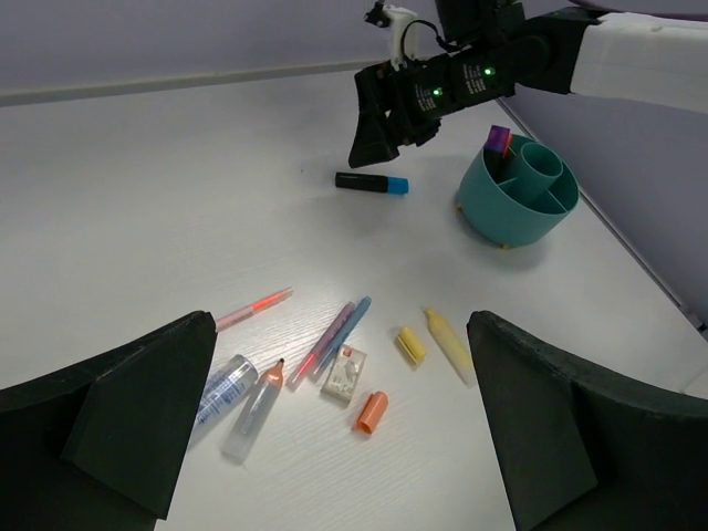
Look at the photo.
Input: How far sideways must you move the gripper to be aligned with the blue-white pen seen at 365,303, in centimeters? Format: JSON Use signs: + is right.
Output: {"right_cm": 1.6}
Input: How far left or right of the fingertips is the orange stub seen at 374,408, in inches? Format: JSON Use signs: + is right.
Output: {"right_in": 0.9}
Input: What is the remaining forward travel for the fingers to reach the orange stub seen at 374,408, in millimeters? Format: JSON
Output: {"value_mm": 83}
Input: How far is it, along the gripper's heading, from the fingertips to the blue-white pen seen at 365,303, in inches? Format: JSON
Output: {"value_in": 8.1}
